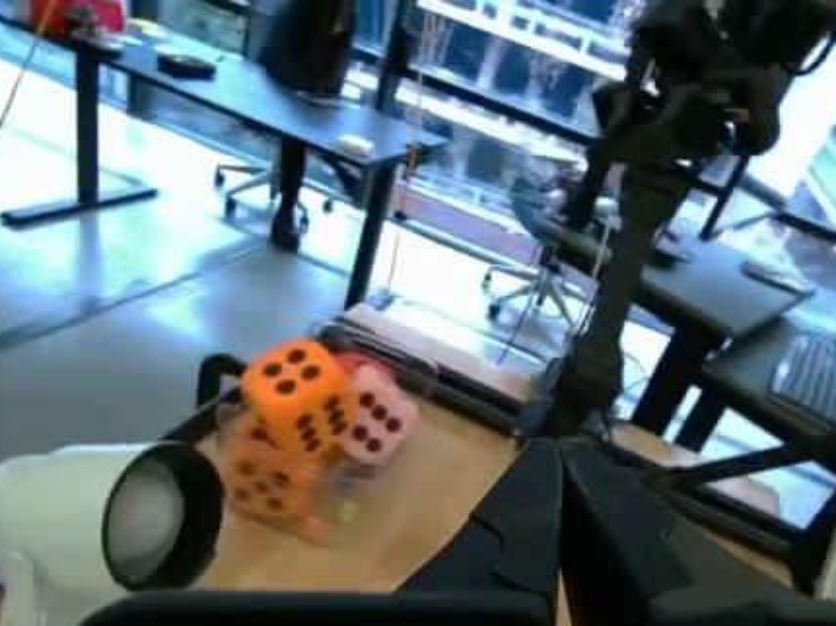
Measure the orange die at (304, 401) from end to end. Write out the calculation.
True size ≈ 11.6 cm
Edges: (269, 350), (334, 444)
Size in the image = √((334 - 269)² + (444 - 350)²) = 114 px
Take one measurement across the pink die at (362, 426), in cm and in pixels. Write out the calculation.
True size ≈ 9.1 cm
Edges: (344, 450), (395, 385)
Size in the image = √((395 - 344)² + (450 - 385)²) = 83 px
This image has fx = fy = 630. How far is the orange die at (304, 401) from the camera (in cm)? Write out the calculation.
Depth = focal length · true size / size in the image = 630 · 11.6 / 114 = 64.1 cm
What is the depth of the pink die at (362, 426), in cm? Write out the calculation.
Depth = focal length · true size / size in the image = 630 · 9.1 / 83 = 69.1 cm
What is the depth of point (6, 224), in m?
2.700
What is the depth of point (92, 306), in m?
2.399
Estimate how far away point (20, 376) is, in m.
2.009
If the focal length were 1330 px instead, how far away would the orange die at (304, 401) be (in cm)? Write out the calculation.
Depth = focal length · true size / size in the image = 1330 · 11.6 / 114 = 135.3 cm
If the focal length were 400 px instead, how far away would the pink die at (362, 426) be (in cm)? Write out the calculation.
Depth = focal length · true size / size in the image = 400 · 9.1 / 83 = 43.9 cm
